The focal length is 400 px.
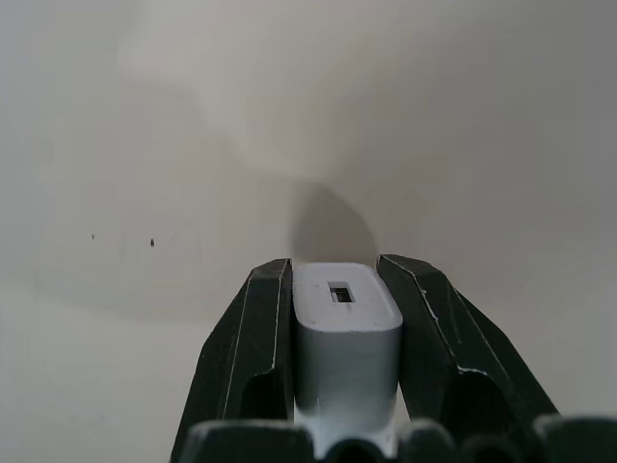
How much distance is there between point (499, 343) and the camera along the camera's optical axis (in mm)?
65

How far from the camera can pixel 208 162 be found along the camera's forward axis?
0.106 m

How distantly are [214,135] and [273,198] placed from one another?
23mm

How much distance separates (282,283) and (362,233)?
0.124 ft

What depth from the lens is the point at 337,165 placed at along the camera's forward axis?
10.4 centimetres

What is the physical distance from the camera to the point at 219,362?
0.203ft

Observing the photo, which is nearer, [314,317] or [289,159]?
[314,317]

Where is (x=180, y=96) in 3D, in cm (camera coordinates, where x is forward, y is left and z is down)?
(10.2, 3.4, -3.5)

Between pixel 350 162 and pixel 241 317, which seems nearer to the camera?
pixel 241 317

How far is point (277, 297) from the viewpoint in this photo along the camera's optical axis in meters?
0.073

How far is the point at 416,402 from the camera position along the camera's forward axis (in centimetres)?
7.0

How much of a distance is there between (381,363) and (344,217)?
44mm

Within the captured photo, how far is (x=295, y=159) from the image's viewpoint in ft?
0.343

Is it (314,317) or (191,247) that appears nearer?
(314,317)

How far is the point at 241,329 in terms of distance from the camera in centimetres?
6.6

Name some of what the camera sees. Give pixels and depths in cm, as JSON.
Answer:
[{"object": "charger", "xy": [345, 331], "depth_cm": 7.3}]

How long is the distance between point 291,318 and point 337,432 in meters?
0.025

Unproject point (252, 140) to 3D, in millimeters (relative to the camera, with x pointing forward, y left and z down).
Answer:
(104, 15, -24)
